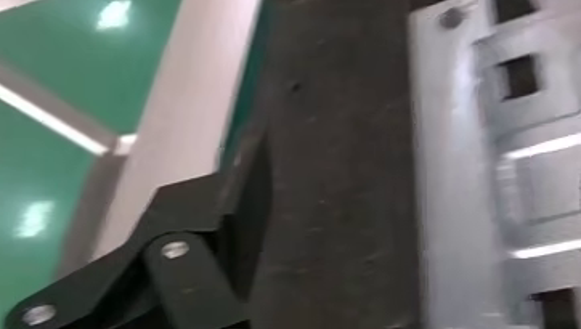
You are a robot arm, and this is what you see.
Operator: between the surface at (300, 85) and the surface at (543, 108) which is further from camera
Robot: surface at (300, 85)
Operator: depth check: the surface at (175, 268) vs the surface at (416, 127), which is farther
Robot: surface at (416, 127)
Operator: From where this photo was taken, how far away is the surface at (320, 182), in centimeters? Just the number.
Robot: 21.7
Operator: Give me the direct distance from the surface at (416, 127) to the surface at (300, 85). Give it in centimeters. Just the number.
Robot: 5.1
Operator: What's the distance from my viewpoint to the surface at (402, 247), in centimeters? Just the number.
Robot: 19.2
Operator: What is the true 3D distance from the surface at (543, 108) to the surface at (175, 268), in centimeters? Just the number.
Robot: 12.1
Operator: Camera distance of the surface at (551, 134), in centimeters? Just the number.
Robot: 18.6
